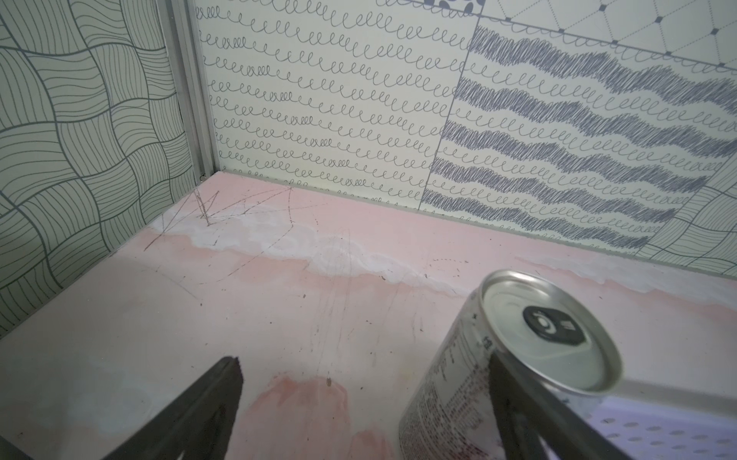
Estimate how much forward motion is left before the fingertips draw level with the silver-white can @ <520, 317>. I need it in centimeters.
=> about 1.8 cm
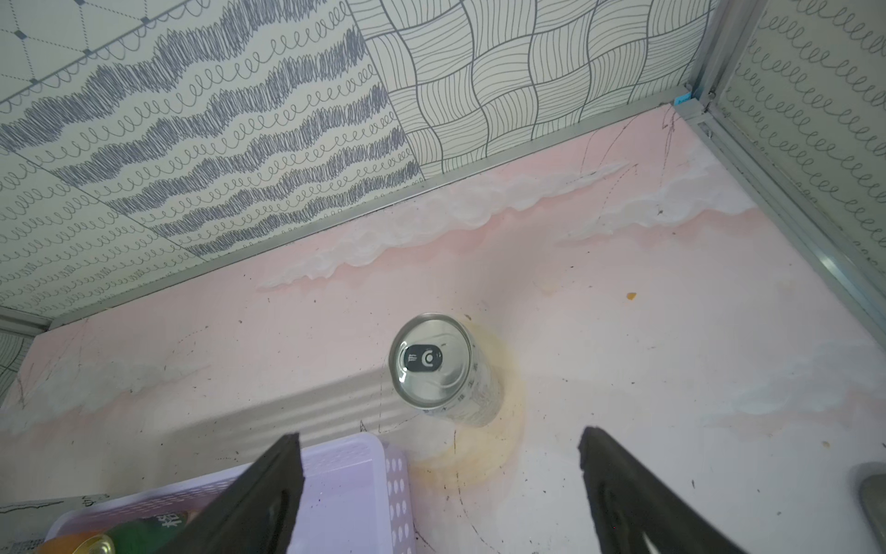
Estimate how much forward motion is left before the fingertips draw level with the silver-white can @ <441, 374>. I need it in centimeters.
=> about 7.7 cm
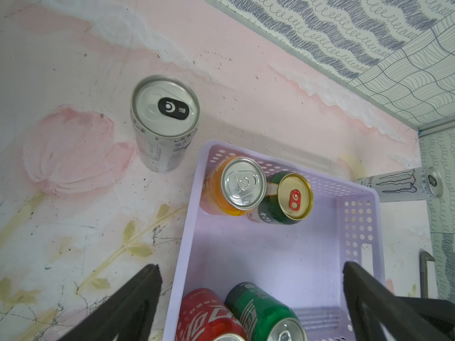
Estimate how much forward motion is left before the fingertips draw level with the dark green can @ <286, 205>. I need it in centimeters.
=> about 12.5 cm
